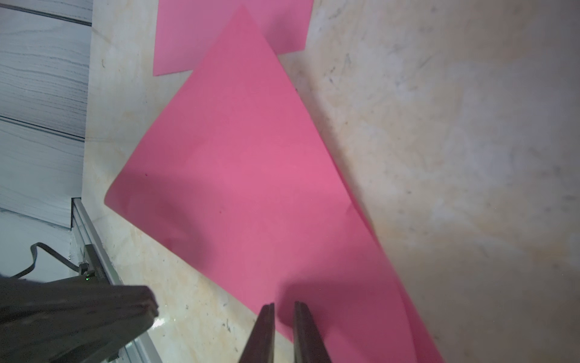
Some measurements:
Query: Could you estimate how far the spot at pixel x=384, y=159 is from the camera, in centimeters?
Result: 7.3
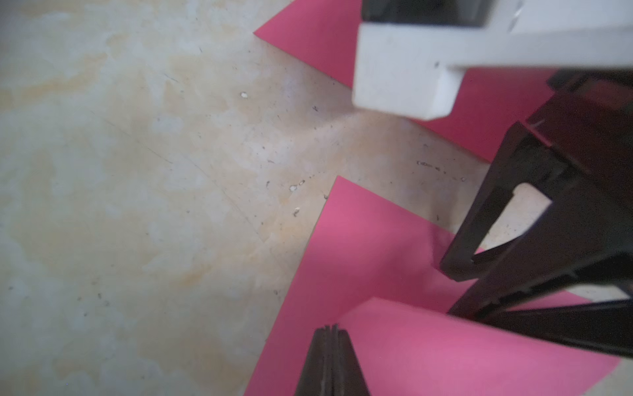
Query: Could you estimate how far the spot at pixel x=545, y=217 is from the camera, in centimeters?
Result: 6.3
